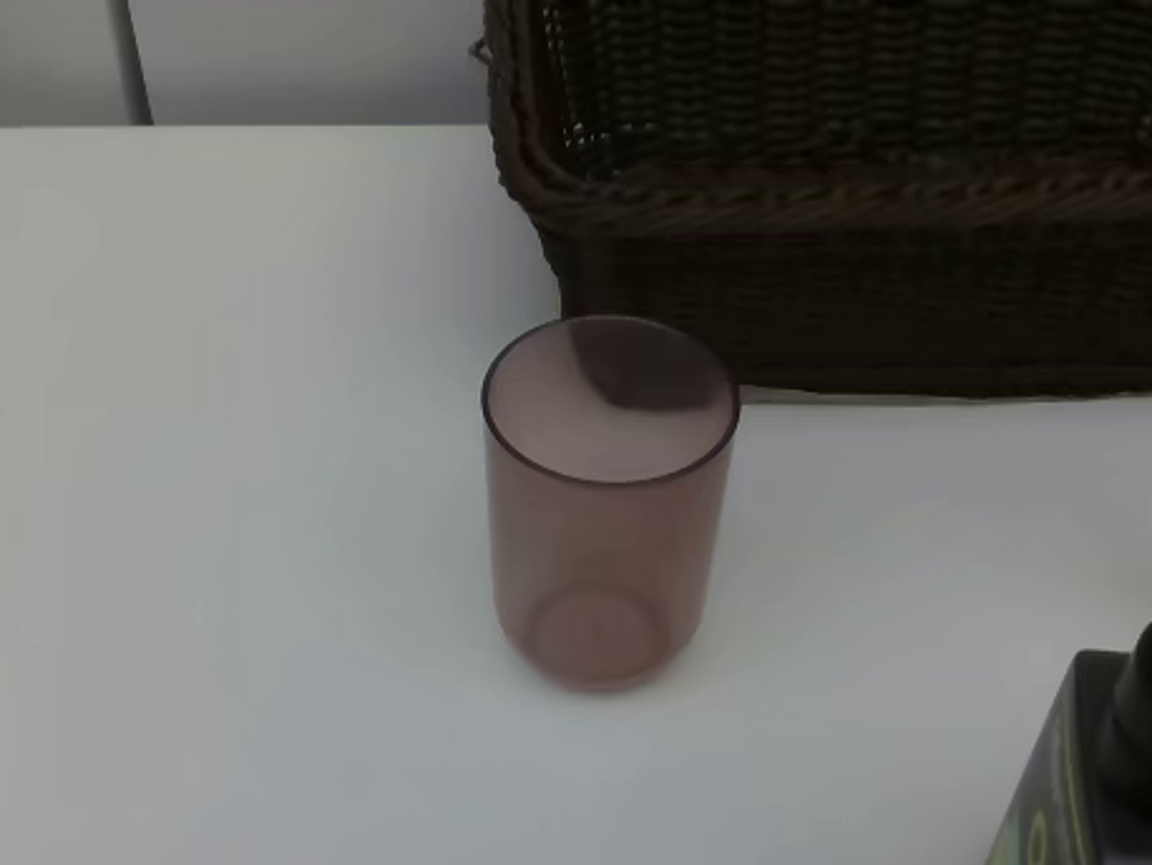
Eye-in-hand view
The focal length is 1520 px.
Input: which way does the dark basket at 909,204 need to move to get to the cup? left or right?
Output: left
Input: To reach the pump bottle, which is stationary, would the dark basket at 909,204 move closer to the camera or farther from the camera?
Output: closer
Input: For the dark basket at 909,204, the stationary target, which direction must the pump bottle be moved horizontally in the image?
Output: left
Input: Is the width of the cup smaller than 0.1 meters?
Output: yes
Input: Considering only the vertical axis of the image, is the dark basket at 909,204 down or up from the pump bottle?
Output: up
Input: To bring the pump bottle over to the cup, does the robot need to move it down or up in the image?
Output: up
